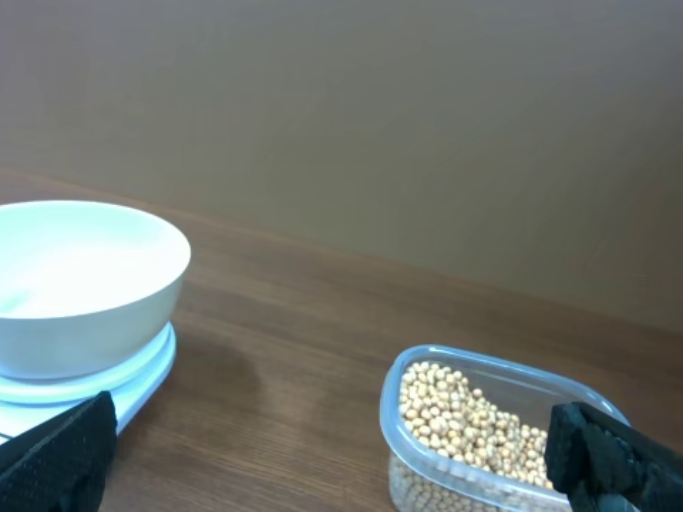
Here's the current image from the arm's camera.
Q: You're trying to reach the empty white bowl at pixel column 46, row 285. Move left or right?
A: Left
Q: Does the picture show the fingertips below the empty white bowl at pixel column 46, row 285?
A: Yes
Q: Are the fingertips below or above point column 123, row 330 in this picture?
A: Below
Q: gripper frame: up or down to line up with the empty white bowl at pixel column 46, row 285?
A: Down
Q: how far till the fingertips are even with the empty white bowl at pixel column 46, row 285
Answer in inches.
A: Approximately 9.7 inches
